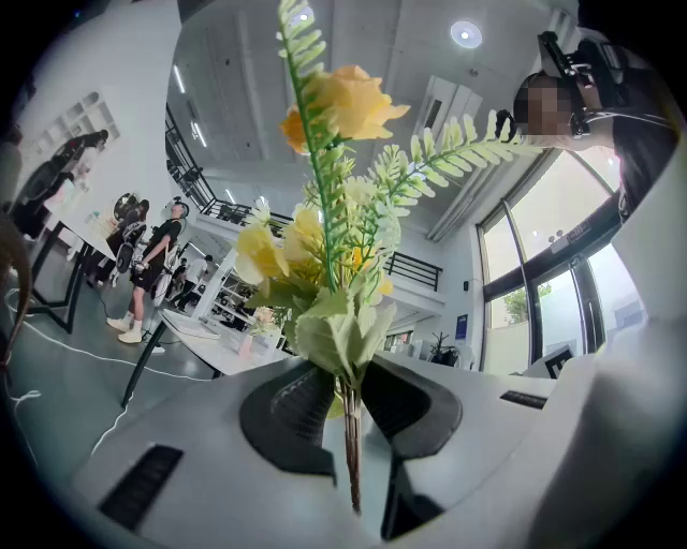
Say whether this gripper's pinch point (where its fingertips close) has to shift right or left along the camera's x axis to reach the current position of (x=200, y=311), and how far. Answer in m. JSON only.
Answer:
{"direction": "left", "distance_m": 2.996}

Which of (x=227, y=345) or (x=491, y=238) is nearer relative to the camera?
(x=227, y=345)

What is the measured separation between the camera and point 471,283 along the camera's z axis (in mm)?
2474

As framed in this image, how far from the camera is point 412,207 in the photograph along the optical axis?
449.2 centimetres

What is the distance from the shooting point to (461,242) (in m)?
3.210

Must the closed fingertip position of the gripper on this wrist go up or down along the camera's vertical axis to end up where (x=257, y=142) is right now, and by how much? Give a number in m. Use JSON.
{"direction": "up", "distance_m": 4.641}

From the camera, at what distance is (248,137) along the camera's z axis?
419.5cm

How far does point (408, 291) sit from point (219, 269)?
13.788ft

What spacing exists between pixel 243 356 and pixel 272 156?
6.507m

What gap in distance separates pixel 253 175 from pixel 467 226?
6.871m

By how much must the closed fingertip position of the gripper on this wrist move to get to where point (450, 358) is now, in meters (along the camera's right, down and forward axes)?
(1.537, 1.203, 1.844)

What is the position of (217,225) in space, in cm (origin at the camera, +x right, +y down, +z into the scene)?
(-341.5, -127.4, 361.4)

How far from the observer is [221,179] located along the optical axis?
195.67 inches

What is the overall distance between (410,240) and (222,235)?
501.2 centimetres

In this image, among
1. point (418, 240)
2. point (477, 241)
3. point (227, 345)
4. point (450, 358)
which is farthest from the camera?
point (418, 240)

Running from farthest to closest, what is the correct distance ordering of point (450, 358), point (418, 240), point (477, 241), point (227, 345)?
point (418, 240), point (477, 241), point (450, 358), point (227, 345)

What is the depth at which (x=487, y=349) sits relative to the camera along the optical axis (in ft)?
6.190

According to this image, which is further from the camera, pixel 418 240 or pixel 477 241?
pixel 418 240

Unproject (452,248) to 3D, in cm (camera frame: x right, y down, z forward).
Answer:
(266.8, -61.1, 354.8)

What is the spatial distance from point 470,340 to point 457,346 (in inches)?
8.84

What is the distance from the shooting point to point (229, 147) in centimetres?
449.8

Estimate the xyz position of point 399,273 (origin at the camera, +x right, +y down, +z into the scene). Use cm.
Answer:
(130.9, 2.5, 370.4)

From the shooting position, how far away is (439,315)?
3173 mm

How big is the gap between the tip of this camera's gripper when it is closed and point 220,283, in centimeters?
404.0

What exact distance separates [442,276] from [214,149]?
9296 millimetres

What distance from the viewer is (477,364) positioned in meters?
1.825

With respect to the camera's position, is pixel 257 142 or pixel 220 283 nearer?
pixel 220 283
